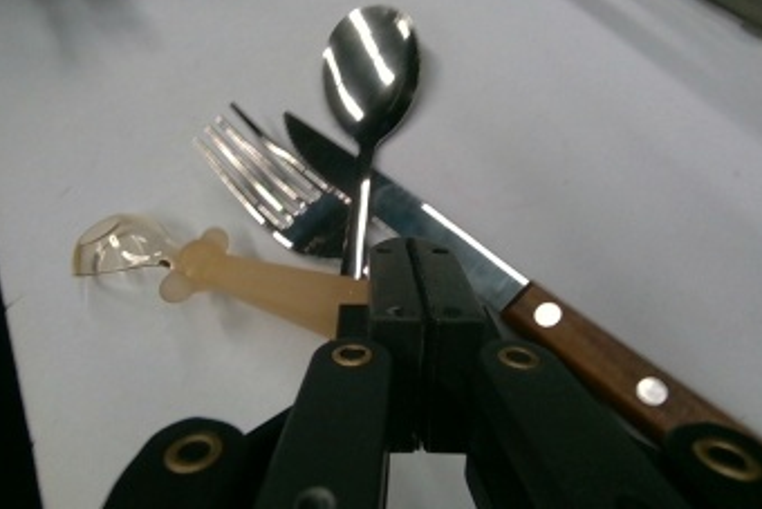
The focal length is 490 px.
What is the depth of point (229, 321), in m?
0.148
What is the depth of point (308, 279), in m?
0.122
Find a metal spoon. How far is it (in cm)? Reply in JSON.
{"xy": [370, 72], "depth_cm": 17.3}
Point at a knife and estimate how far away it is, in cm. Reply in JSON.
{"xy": [664, 409], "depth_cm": 10.7}
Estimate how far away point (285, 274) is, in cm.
13.2
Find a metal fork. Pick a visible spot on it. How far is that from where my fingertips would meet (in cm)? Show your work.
Where the fingertips would meet: at (396, 268), depth ≈ 11.2 cm
Metal fork: at (296, 205), depth ≈ 16.1 cm
Forward = object depth − fingertip depth = 16.1 − 11.2 = 4.9 cm
Right of the fingertips ≈ -2.9 cm
Down from the fingertips ≈ -1.8 cm
Distance = √(forward² + right² + down²) = √(4.9² + (-2.9)² + (-1.8)²) = 6.0 cm
